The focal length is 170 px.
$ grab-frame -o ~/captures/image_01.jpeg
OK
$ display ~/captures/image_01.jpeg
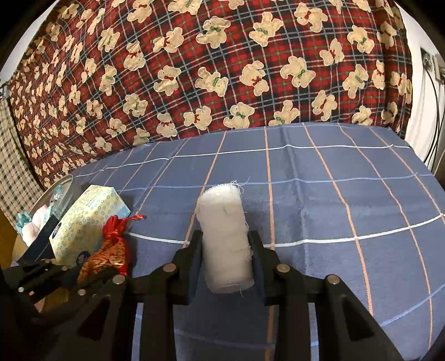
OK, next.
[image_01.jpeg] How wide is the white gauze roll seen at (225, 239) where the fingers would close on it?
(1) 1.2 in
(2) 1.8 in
1
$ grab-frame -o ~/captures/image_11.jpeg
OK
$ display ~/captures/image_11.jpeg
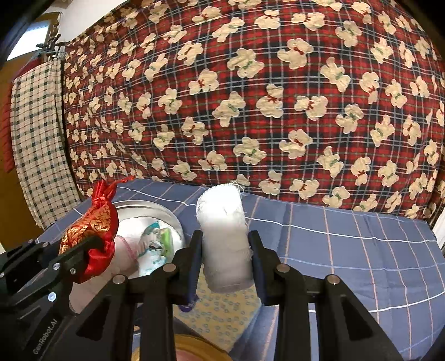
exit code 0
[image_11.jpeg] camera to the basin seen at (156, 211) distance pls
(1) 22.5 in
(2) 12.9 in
2
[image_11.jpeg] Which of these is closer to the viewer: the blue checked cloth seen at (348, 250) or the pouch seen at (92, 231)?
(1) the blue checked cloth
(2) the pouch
2
